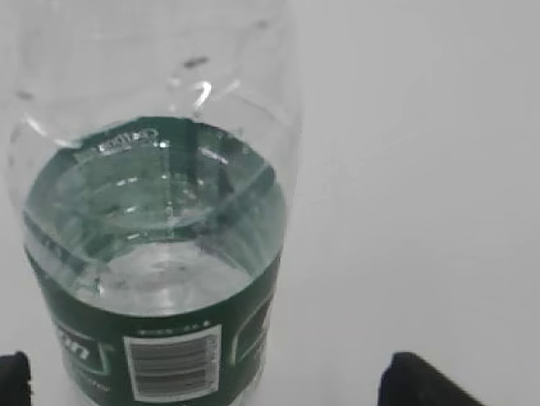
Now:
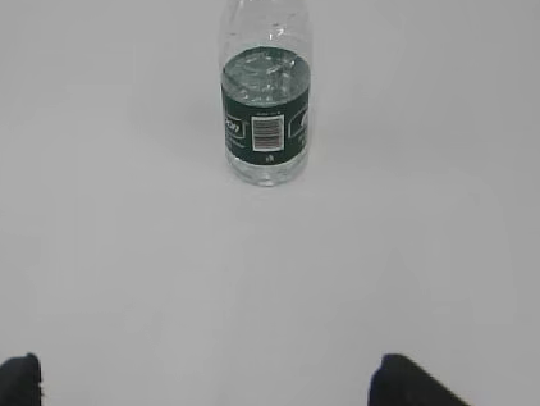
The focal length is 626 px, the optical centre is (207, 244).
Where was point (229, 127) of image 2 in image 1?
[66, 344]
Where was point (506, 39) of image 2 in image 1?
out of view
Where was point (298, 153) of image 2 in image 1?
[253, 377]
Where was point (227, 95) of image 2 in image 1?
[46, 278]
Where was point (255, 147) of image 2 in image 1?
[140, 395]
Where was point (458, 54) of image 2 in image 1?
[494, 108]
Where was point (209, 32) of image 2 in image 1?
[37, 77]
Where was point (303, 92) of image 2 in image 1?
[271, 263]
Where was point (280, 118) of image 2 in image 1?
[212, 334]
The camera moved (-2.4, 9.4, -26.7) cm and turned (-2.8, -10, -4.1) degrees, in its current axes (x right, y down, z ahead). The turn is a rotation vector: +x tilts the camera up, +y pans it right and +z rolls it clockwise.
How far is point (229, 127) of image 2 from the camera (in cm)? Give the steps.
Match in image 1: (66, 344)
Lens distortion: small
Without the rotation = (66, 344) rotated by (2.8, 10, 4.1) degrees = (173, 305)
Disparity in y = 305 - 127 = 178 px
Pixels from centre = 305 - 244 = 61 px
Depth = (focal length * move down - pixels from centre * move ahead) / disparity = (626 * 9.4 - 61 * (-26.7)) / 178 = (5884.4 - (-1628.7)) / 178 = 7513.1 / 178 = 42.2 cm
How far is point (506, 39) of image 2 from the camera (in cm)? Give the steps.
Match in image 1: out of view, so can't triangulate
Depth: about 53.8 cm
